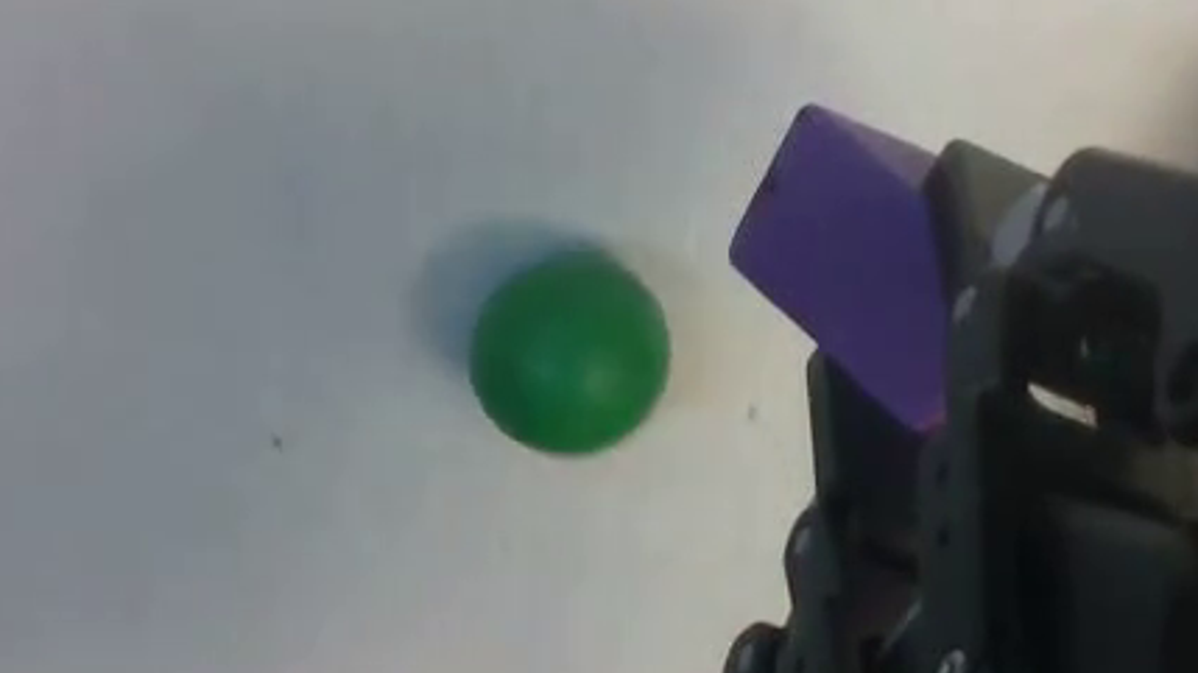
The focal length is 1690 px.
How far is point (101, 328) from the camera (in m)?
0.383
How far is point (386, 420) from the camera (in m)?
0.403
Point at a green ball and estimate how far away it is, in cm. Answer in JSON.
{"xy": [568, 336], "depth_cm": 34.7}
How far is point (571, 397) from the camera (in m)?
0.351
